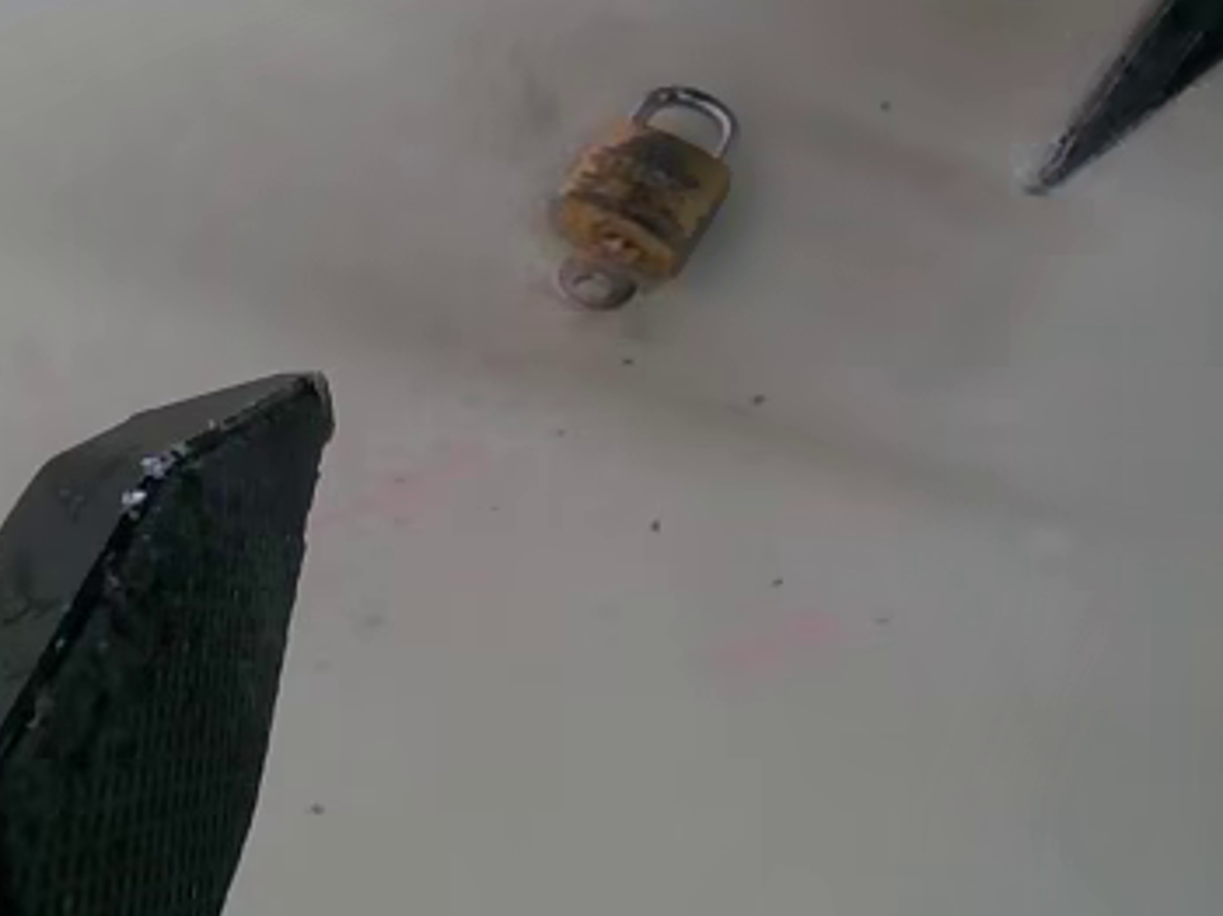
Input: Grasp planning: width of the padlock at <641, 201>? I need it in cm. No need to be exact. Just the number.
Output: 2
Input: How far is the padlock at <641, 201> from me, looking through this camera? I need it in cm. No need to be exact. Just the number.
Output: 22
